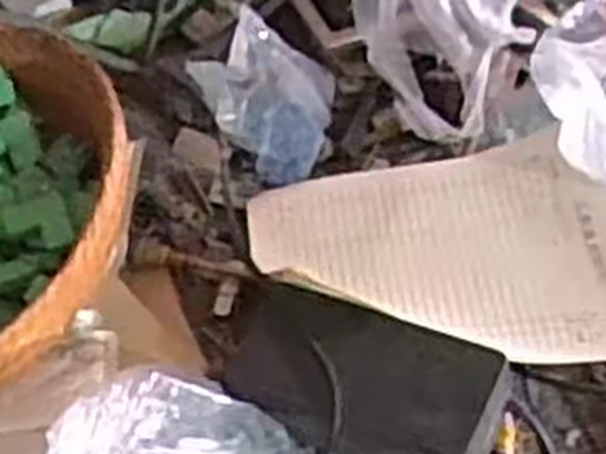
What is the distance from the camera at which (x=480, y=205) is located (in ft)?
2.857

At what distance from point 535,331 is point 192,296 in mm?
239

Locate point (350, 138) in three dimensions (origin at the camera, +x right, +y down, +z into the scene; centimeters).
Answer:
(3.7, -6.8, 94.6)

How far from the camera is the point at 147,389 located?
0.674 m

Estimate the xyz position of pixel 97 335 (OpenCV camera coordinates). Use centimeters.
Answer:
(-13.8, 7.2, 80.4)

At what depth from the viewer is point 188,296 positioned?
853 mm

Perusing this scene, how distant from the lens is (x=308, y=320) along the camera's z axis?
2.473ft

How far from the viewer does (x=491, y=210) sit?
867 mm

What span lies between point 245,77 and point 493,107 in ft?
0.622

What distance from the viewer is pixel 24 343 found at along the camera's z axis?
720 mm

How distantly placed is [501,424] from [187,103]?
369 mm

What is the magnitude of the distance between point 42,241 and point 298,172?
0.223 meters

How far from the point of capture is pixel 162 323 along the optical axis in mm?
815

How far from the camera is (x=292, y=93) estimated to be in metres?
0.915

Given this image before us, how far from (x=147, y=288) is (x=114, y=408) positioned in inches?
8.42

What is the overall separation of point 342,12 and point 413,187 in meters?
0.171

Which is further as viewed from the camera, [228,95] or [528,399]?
[228,95]

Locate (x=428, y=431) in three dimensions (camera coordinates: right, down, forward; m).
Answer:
(0.074, 0.120, 0.704)

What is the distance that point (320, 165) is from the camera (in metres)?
0.929
